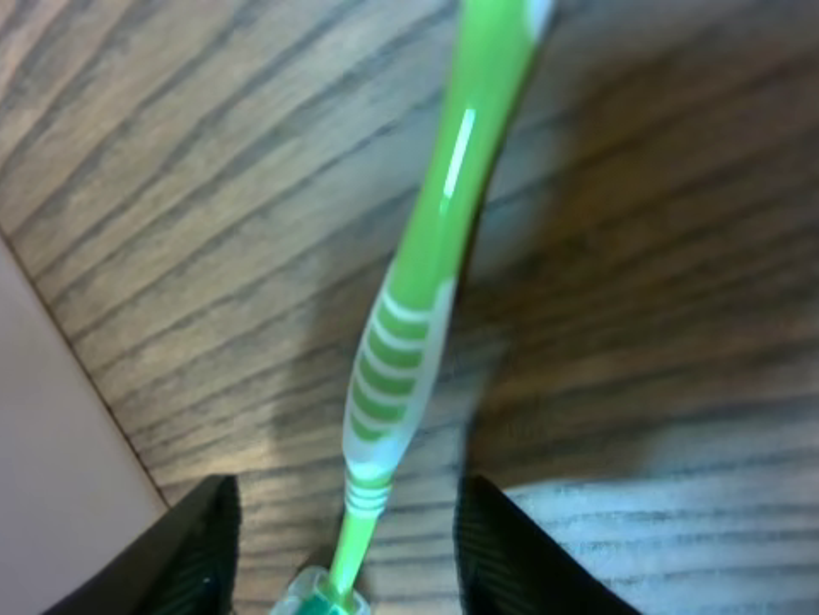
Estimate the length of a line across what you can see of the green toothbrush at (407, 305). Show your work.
True size ≈ 1.2 cm
Endpoints: (378, 296), (449, 318)
Apparent size = √((449 − 378)² + (318 − 296)²) = 74 px
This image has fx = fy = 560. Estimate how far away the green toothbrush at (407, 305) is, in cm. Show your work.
Depth = focal length × true size ÷ apparent size = 560 × 1.2 ÷ 74 = 9.1 cm
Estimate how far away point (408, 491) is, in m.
0.107
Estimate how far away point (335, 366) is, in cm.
10.2
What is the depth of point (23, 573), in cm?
10.1
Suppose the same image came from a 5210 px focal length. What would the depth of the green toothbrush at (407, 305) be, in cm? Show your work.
Depth = focal length × true size ÷ apparent size = 5210 × 1.2 ÷ 74 = 84.5 cm
